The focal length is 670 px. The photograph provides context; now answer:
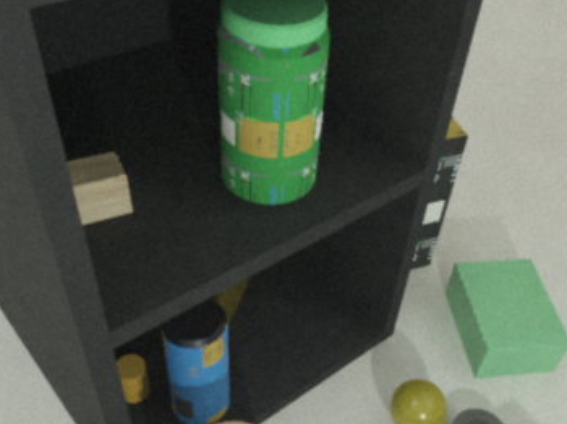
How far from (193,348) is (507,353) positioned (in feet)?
1.08

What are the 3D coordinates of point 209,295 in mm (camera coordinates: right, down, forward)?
(-50, 58, 466)

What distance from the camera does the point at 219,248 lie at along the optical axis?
0.48 m

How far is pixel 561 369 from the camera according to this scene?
70.3 cm

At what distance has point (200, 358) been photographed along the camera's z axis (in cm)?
54.6

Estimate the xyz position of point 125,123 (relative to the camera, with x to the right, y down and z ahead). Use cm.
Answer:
(-13.0, -7.3, 57.7)

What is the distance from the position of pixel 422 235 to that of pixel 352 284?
0.347 ft

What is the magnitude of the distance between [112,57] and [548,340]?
512 mm

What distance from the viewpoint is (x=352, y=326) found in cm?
71.7

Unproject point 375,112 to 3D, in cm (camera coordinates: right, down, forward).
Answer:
(7.9, -8.6, 57.8)

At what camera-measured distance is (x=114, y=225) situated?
0.49 metres

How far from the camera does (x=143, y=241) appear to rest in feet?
1.57

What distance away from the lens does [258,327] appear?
0.71m

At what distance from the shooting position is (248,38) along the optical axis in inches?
16.50

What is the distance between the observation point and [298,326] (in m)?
0.71
